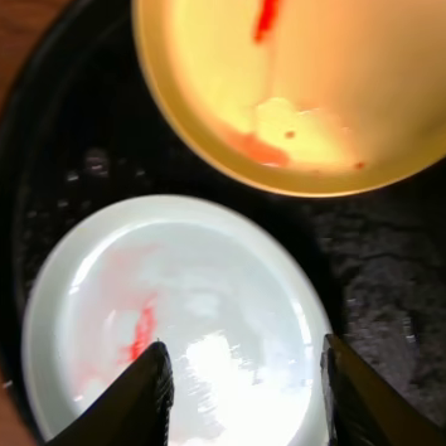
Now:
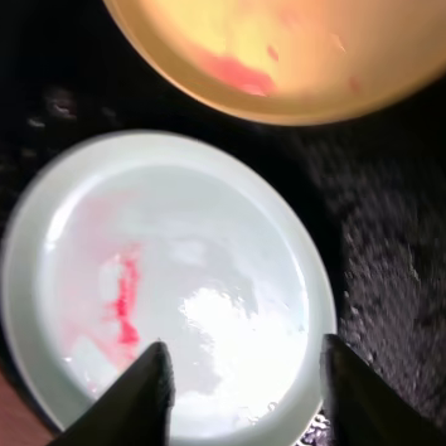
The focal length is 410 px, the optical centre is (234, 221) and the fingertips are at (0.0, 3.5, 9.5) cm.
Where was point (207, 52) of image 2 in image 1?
[231, 129]
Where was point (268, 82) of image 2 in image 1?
[285, 159]
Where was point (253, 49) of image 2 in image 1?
[273, 131]
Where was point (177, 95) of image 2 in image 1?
[202, 164]
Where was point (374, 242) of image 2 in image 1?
[374, 306]
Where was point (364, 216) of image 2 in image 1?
[365, 282]
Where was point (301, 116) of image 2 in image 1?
[312, 189]
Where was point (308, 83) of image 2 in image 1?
[320, 163]
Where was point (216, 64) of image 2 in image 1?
[238, 140]
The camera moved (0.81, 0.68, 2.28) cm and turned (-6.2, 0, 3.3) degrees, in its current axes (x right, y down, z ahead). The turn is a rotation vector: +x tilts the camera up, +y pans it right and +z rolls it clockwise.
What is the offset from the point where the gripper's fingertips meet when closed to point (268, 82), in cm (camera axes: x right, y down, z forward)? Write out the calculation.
Match in image 1: (285, 159)
Lens distortion: small
Without the rotation = (285, 159) rotated by (6.2, 0, -3.3) degrees = (281, 110)
Parallax in y = 110 − 82 = 28 px
Pixels from centre = 110 − 221 = -111 px
Depth = (focal length × move down − pixels from centre × move ahead) / parallax = (410 × 0.68 − (-111) × 2.28) / 28 = (278.8 − (-253.08)) / 28 = 531.88 / 28 = 19.0 cm
Right of the camera = (x − centre x) × depth / focal length = (268 − 234) × 19.0 / 410 = 1.6 cm
Down from the camera = (y − centre y) × depth / focal length = (82 − 221) × 19.0 / 410 = -6.4 cm
From the fingertips = (right, down, depth) − fingertips = (1.6, -6.4, 19.0) − (0.0, 3.5, 9.5) = (1.6, -9.9, 9.5) cm
If I closed now, would that point be between the fingertips? no
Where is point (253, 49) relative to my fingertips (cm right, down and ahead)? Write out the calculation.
Match in image 1: (273, 131)
Lens distortion: small
Without the rotation = (273, 131) rotated by (6.2, 0, -3.3) degrees = (267, 81)
Parallax in y = 81 − 49 = 32 px
Pixels from centre = 81 − 221 = -140 px
Depth = (focal length × move down − pixels from centre × move ahead) / parallax = (410 × 0.68 − (-140) × 2.28) / 32 = (278.8 − (-319.2)) / 32 = 598 / 32 = 18.7 cm
Right of the camera = (x − centre x) × depth / focal length = (253 − 234) × 18.7 / 410 = 0.9 cm
Down from the camera = (y − centre y) × depth / focal length = (49 − 221) × 18.7 / 410 = -7.8 cm
From the fingertips = (right, down, depth) − fingertips = (0.9, -7.8, 18.7) − (0.0, 3.5, 9.5) = (0.9, -11.3, 9.2) cm
If I closed now, would that point be between the fingertips? no
